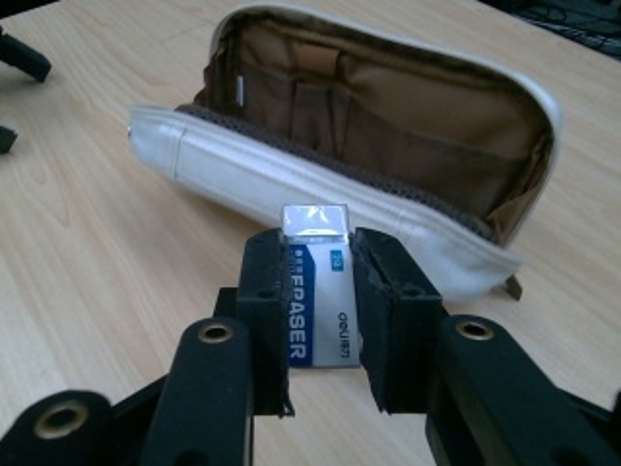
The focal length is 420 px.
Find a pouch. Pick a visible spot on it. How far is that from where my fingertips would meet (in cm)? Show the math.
Where the fingertips would meet: at (316, 257), depth ≈ 11.2 cm
Pouch: at (348, 115), depth ≈ 26.7 cm
Forward = object depth − fingertip depth = 26.7 − 11.2 = 15.5 cm
Right of the fingertips ≈ 3.3 cm
Down from the fingertips ≈ -8.1 cm
Distance = √(forward² + right² + down²) = √(15.5² + 3.3² + (-8.1)²) = 17.8 cm
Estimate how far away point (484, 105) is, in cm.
21.8
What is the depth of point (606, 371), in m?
0.22
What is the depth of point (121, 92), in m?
0.37
